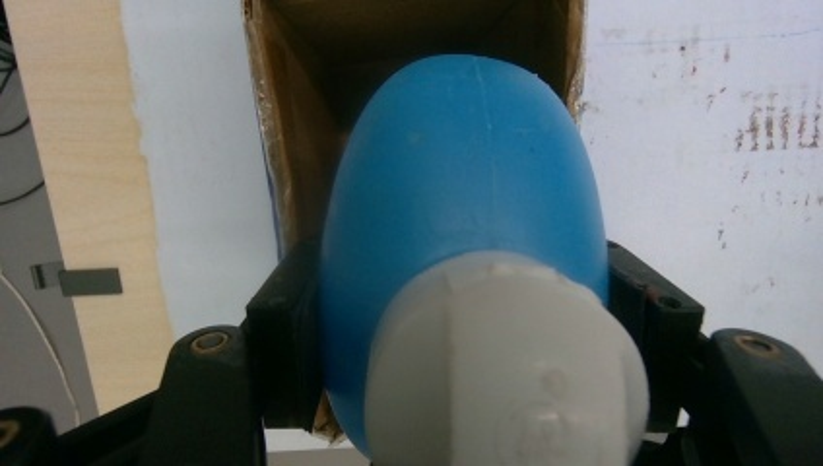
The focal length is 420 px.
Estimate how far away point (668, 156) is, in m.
0.301
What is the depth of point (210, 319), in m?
0.317
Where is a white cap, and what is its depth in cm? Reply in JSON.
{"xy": [507, 379], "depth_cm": 5.3}
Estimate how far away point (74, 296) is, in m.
0.322
